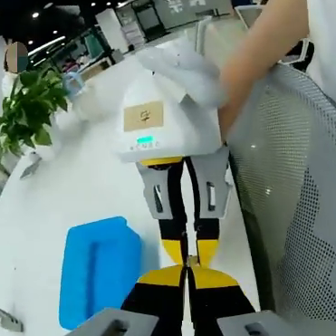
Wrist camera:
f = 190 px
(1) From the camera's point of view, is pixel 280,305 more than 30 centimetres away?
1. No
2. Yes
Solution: 1.
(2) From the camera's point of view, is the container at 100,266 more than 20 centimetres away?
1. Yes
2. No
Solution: 1.
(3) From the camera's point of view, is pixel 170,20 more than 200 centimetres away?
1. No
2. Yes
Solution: 2.
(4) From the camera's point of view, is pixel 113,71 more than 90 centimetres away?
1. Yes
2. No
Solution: 1.
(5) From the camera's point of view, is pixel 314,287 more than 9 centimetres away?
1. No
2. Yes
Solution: 2.
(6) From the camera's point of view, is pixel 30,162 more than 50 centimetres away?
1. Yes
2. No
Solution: 1.
